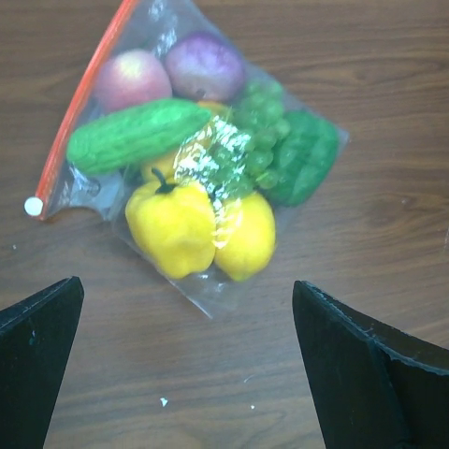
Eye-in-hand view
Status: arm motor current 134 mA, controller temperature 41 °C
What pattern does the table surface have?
It has a dark brown wood-grain pattern.
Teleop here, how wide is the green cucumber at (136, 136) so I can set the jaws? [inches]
Around 1.8 inches.
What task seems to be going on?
The gripper seems to be approaching a clear bag of toy-like produce, perhaps to pick it up.
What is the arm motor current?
134 mA
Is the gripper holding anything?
No, nothing is between its jaws.
